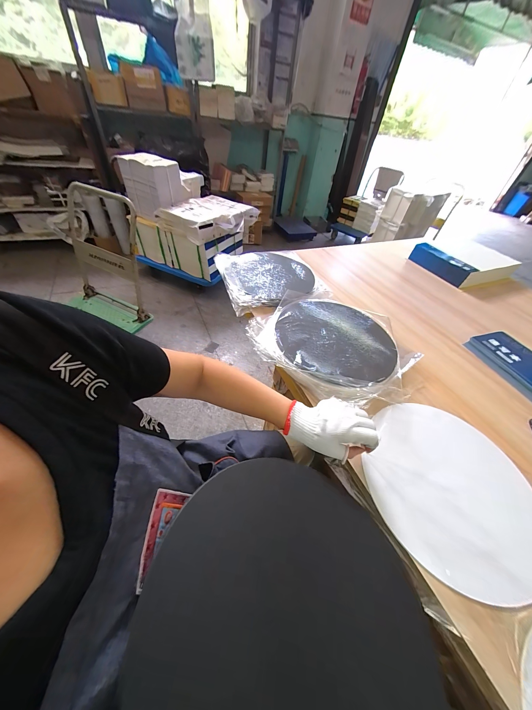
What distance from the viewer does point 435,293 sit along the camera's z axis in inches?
33.93

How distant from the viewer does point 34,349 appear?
0.629ft

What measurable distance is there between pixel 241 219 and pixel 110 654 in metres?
2.01

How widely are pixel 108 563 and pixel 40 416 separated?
12.9cm

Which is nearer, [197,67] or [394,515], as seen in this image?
[394,515]

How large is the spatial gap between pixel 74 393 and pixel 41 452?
0.05m

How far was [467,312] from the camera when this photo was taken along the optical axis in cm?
77.7

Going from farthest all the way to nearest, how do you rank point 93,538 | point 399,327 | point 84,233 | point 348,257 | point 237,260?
point 84,233 > point 348,257 > point 237,260 > point 399,327 > point 93,538

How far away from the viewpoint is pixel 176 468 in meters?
0.29

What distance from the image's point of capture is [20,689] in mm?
135

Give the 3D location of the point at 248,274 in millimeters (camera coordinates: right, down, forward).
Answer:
(-59, -263, 770)

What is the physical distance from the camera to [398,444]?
43.9 cm

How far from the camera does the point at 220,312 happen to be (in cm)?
192.3

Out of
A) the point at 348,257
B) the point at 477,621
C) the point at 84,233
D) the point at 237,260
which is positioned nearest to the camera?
the point at 477,621

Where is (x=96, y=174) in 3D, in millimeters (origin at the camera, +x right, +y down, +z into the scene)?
(-1440, -1530, 2004)

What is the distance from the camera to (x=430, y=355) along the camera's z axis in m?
0.63

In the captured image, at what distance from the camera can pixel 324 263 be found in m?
0.96

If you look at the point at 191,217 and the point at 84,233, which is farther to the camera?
the point at 84,233

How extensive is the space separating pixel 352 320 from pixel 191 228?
1426 millimetres

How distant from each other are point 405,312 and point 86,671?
91.3cm

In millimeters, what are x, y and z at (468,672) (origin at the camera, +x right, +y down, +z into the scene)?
(253, 397, 295)

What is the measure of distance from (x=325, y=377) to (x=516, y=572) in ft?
1.26

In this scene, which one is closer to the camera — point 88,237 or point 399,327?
point 399,327
